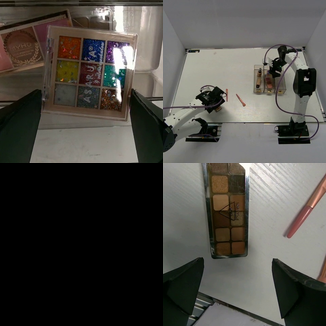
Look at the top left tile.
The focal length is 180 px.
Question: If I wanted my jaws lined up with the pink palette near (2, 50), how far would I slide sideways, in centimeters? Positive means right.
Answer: -8.2

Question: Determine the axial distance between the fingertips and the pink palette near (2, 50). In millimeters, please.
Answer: 44

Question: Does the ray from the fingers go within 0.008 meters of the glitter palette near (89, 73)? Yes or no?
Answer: no

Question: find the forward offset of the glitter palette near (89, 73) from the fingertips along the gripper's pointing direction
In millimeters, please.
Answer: 6

